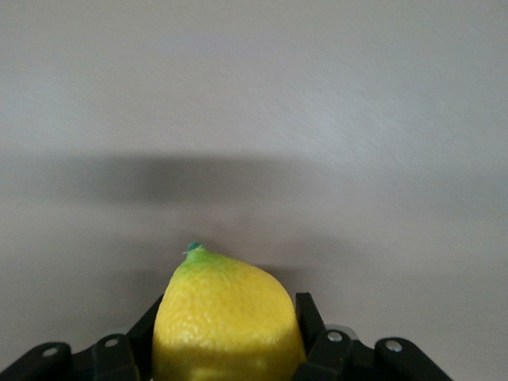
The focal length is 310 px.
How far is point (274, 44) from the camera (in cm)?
17.2
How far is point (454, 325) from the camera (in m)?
0.19
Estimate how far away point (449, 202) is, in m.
0.18
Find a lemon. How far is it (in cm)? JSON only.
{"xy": [226, 327], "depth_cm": 10.5}
